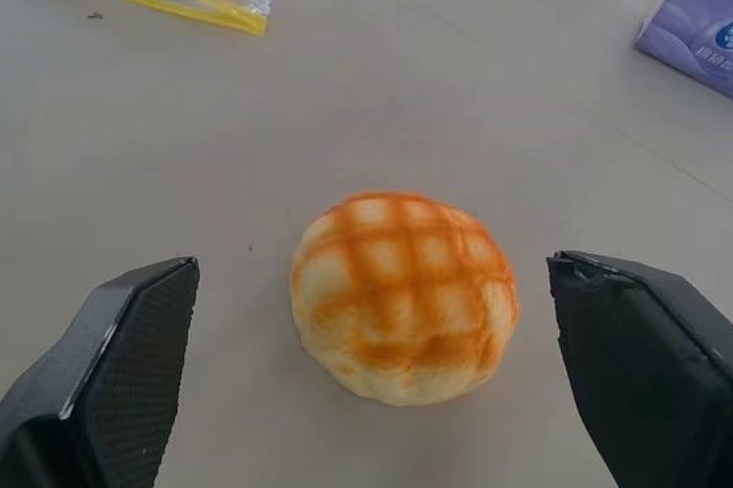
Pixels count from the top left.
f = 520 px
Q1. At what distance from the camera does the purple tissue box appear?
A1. 38.4 centimetres

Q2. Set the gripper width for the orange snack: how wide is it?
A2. 8.3 centimetres

